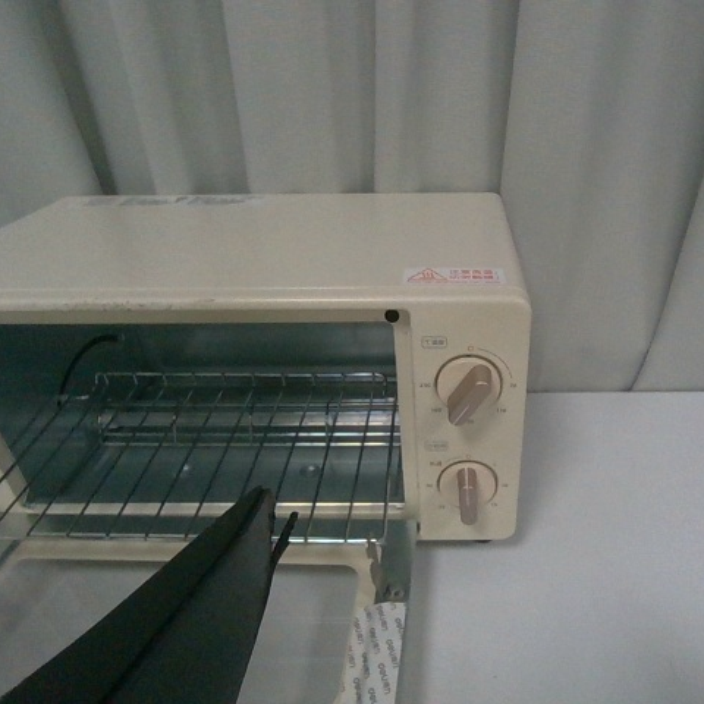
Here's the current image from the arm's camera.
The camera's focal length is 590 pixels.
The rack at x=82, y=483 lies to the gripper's left.
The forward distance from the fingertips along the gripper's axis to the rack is 243 millimetres.
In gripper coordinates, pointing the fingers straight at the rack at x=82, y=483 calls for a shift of 270 millimetres left and 220 millimetres down.
